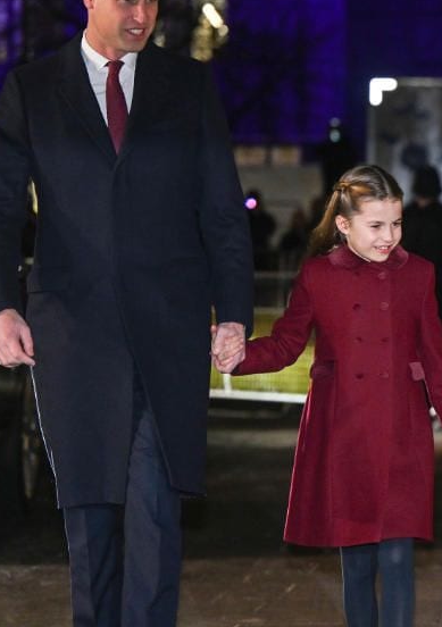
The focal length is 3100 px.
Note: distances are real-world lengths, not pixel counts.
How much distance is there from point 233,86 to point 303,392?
38634 millimetres

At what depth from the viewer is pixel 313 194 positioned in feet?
258

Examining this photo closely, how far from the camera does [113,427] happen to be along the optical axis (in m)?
8.24

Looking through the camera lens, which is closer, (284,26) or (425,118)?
(425,118)

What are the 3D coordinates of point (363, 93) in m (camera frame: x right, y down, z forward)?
(3.62, -5.60, 79.08)

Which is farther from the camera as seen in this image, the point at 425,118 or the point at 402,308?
the point at 425,118

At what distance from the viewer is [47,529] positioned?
14642 millimetres

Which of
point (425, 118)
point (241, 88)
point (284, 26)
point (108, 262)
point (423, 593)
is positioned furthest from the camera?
point (284, 26)

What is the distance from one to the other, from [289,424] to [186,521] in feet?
26.2

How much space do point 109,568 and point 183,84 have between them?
4.37 feet

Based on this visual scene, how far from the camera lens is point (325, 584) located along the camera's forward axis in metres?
12.2

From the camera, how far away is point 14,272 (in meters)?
8.45

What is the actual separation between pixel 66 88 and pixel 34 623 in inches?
124

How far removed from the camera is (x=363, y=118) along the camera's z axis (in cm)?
7815

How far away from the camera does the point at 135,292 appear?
26.9 feet

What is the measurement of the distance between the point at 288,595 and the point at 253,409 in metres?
13.4

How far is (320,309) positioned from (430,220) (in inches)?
469

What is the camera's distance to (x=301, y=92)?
6982 centimetres

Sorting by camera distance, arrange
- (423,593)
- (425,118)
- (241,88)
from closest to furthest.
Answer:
(423,593) → (425,118) → (241,88)

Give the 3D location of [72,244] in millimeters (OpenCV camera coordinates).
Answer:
(-395, -183, 8234)

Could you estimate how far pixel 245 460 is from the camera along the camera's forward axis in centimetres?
1912

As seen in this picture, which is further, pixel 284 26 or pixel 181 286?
pixel 284 26

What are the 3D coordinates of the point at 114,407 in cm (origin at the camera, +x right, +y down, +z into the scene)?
(-28, 25, 824)
